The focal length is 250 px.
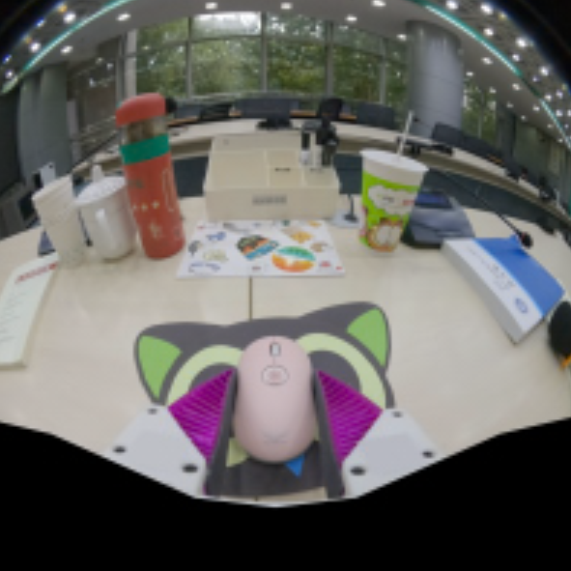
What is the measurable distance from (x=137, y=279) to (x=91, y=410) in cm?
18.2

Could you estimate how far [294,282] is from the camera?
29.5 centimetres

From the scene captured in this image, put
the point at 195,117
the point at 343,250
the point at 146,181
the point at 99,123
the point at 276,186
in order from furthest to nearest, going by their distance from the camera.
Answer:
the point at 99,123 > the point at 195,117 > the point at 276,186 > the point at 343,250 > the point at 146,181

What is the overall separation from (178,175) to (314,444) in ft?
7.436

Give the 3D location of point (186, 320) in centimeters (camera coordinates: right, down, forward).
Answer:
(-10.1, 3.6, 24.5)

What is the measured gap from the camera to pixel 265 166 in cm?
40.2

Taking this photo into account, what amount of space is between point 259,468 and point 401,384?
139 millimetres

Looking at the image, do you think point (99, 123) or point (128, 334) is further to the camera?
point (99, 123)

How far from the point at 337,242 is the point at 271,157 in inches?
7.77

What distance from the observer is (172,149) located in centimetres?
121.4

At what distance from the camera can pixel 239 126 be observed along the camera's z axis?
1428 mm

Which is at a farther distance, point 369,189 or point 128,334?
point 369,189

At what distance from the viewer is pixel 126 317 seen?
0.790 feet

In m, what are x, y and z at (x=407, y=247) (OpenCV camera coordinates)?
(0.191, -0.058, 0.363)

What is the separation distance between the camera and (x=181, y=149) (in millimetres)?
1225

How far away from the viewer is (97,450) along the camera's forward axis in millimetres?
126

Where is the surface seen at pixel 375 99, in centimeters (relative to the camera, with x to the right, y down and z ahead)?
(188.0, -373.7, 386.5)

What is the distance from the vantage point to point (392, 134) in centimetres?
157.1

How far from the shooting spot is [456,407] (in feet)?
0.565

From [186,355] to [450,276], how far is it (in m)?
0.354

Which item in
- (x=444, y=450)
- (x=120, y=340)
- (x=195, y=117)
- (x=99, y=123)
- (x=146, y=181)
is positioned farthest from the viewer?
(x=99, y=123)

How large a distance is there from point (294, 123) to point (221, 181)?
1.250 m
